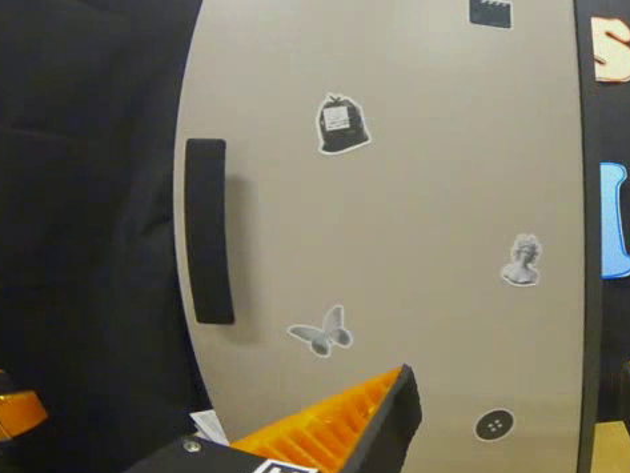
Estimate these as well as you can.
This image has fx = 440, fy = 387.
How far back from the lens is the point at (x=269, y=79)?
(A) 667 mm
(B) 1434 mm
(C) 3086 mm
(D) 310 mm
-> D
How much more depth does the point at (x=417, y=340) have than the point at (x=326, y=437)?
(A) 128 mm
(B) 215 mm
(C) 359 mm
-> B
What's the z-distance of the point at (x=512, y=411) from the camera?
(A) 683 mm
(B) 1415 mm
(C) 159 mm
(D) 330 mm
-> D
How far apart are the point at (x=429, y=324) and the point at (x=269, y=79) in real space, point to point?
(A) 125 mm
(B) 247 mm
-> B
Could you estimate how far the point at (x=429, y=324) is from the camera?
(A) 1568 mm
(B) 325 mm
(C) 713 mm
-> B
